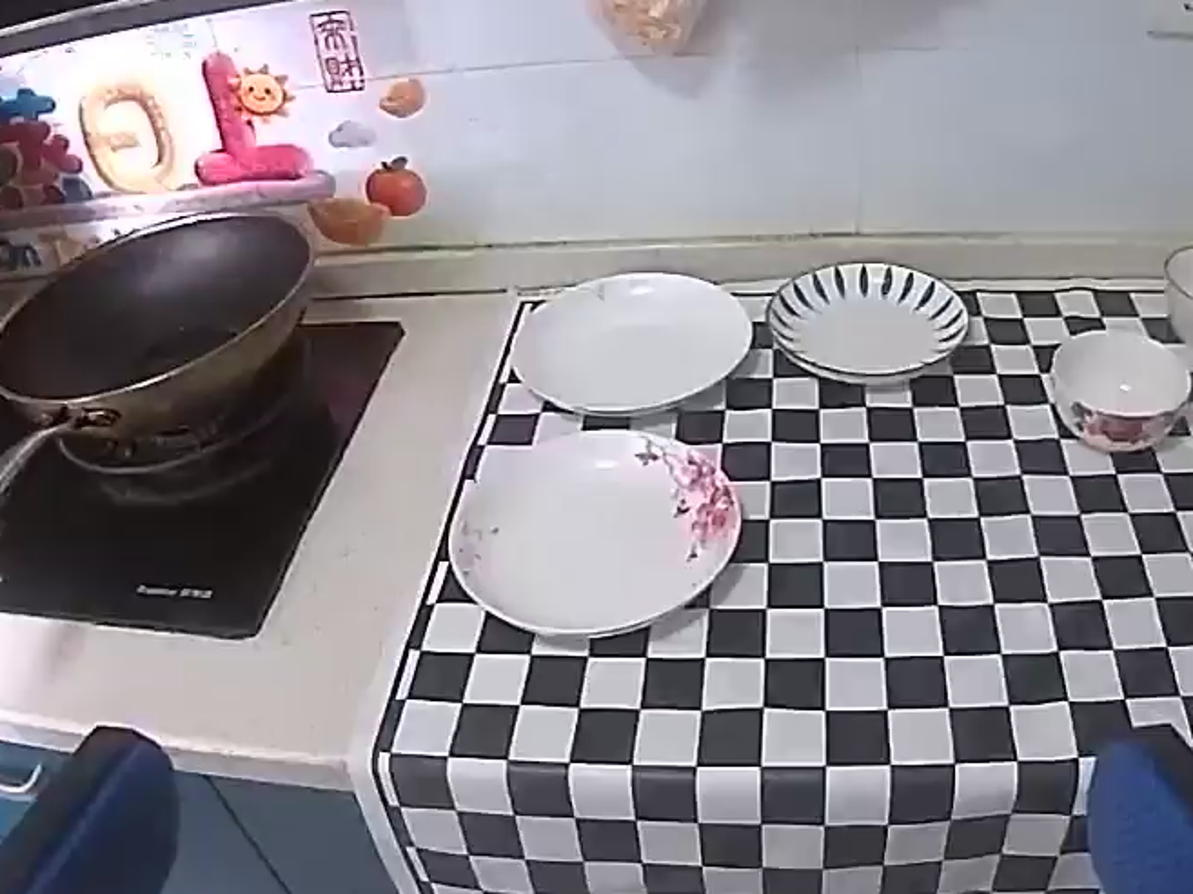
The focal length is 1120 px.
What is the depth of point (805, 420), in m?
0.890
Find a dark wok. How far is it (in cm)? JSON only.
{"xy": [157, 317], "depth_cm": 96.1}
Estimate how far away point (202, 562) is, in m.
0.826
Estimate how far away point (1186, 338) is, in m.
0.912
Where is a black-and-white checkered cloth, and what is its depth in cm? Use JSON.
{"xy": [983, 627], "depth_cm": 69.8}
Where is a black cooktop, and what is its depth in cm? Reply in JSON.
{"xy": [39, 518], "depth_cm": 88.8}
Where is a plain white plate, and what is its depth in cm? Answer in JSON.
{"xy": [629, 342], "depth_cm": 100.9}
